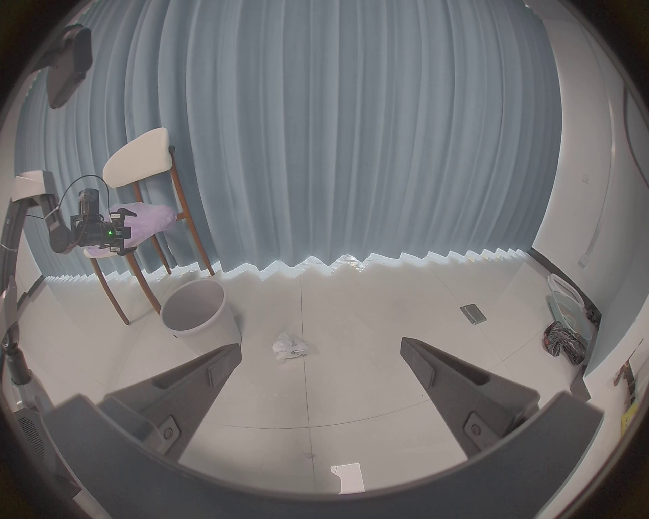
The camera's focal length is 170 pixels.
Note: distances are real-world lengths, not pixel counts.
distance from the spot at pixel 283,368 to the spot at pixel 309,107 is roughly 99.6 cm
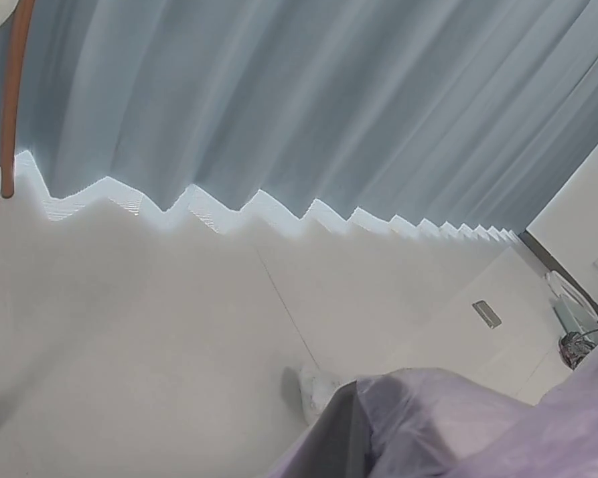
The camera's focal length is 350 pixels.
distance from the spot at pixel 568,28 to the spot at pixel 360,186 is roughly 92.3 cm
